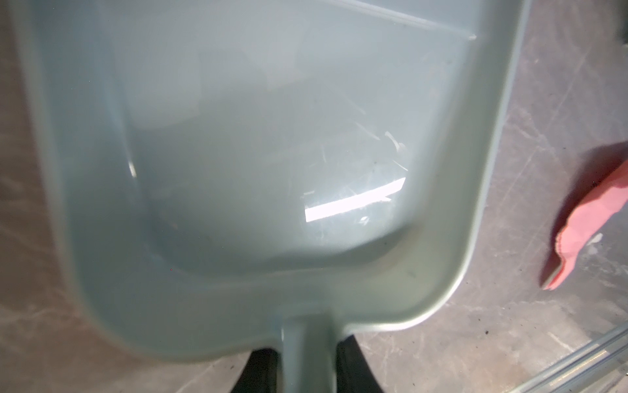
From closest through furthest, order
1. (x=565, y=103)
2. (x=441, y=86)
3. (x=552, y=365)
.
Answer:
(x=441, y=86) < (x=565, y=103) < (x=552, y=365)

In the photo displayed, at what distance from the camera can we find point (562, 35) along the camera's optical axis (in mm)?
92

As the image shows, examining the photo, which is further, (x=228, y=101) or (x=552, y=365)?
(x=552, y=365)

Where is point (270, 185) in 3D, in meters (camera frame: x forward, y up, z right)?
(0.080, 0.002, -0.013)

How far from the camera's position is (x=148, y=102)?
65 millimetres

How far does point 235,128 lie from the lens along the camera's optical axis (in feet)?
0.233

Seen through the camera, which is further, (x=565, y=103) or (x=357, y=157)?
(x=565, y=103)

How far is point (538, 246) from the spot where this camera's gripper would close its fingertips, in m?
0.148

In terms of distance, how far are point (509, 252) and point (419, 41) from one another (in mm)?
124

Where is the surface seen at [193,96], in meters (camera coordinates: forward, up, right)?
(0.066, 0.027, -0.034)

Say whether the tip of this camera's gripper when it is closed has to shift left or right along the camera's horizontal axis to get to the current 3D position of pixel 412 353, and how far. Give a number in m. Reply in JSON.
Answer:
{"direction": "right", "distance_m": 0.065}

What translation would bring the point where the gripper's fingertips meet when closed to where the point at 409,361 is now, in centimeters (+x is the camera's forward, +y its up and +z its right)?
(4.1, -4.6, 6.4)

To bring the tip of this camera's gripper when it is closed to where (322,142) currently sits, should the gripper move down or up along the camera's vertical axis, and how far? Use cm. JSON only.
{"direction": "up", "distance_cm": 6.8}

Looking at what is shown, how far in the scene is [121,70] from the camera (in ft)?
0.203

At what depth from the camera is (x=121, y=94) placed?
0.208 ft

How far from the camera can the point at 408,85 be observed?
0.079 m

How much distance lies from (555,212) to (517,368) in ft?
0.436

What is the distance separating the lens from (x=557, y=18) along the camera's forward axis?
3.48 inches

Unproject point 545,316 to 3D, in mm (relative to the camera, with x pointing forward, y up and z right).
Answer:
(162, -85, 176)

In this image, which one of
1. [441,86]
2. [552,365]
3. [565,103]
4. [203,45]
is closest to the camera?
[203,45]

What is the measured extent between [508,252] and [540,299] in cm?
6.3

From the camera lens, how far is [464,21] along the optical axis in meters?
0.078

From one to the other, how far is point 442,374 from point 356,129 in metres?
0.171

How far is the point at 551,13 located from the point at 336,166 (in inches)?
4.04

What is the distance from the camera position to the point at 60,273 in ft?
0.232

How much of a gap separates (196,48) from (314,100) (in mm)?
37

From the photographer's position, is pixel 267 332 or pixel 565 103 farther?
pixel 565 103
